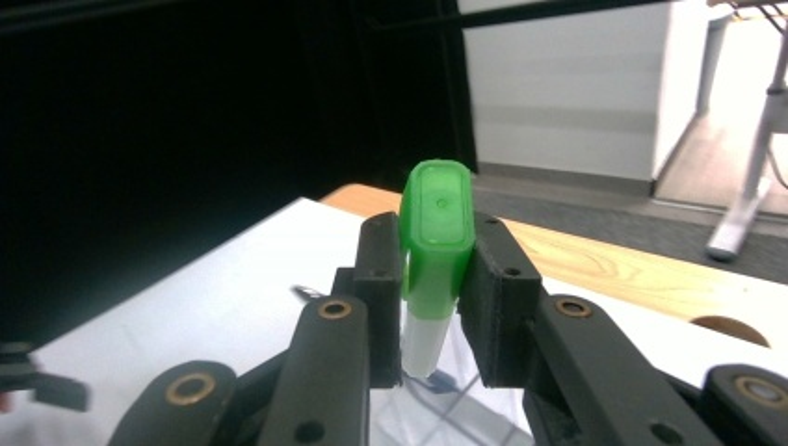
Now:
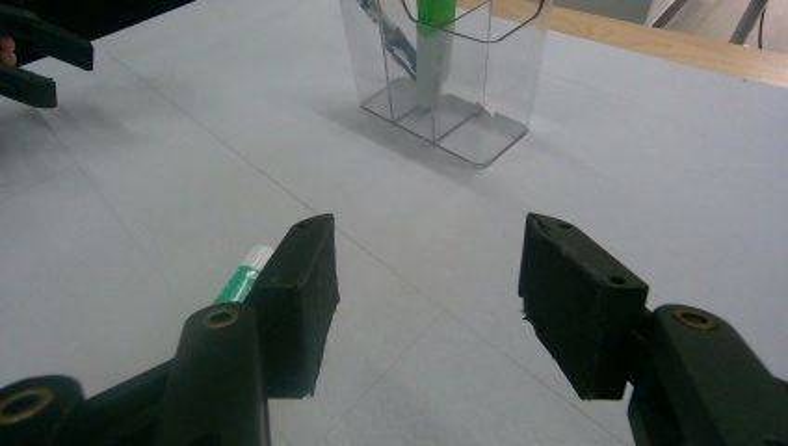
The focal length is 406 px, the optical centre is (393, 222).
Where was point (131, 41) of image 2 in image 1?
[147, 310]
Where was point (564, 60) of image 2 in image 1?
hidden
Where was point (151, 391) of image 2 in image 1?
on the gripper
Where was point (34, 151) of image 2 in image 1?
out of view
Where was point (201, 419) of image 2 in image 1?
on the gripper
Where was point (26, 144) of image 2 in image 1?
out of view
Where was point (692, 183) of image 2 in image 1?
out of view
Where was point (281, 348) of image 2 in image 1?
on the gripper
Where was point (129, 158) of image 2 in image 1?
out of view
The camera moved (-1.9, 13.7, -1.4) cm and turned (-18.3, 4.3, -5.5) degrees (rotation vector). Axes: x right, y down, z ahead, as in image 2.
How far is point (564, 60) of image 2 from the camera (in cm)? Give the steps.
Match in image 1: hidden, so can't triangulate
Depth by eye ≈ 34.8 cm
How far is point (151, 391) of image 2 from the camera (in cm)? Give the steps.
Match in image 1: it moves with the camera, so can't triangulate
Depth by eye ≈ 6.1 cm
